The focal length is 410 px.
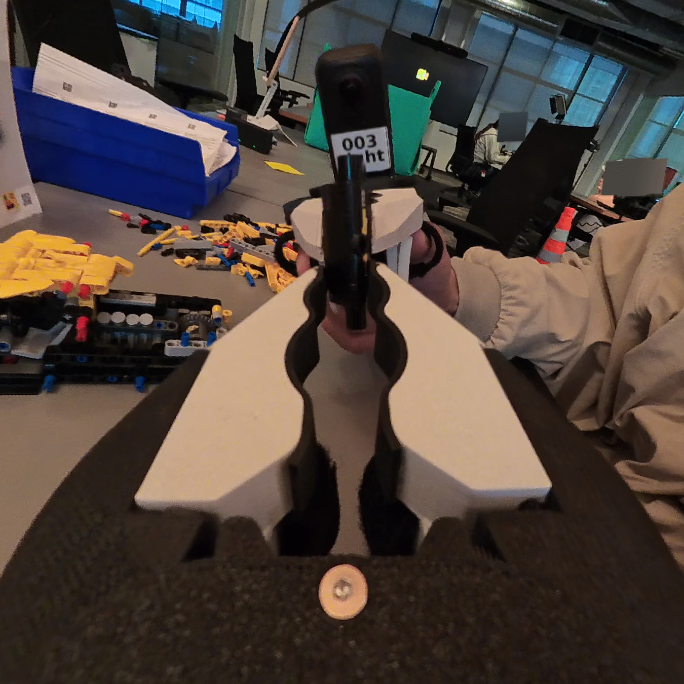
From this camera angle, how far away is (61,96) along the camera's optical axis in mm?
562

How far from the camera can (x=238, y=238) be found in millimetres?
452

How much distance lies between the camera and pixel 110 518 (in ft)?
0.212

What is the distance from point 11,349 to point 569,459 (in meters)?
0.289

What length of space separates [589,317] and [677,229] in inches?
4.09

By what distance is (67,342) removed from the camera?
257mm

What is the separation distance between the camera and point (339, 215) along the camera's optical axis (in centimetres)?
12.9

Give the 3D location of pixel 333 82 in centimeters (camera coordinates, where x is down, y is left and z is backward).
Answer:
(-16.5, 0.5, -24.5)

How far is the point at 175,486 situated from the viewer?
6.9 centimetres

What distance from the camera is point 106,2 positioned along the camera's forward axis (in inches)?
50.48

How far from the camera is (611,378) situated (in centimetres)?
38.7

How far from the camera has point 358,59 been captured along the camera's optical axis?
0.235 metres

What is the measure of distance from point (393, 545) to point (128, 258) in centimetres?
35.3

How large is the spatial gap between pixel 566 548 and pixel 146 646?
0.055 m

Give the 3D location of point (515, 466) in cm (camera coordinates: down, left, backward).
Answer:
(2.1, -2.9, -7.0)

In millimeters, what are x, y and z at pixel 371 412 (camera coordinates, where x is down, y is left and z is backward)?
(52, -23, -318)
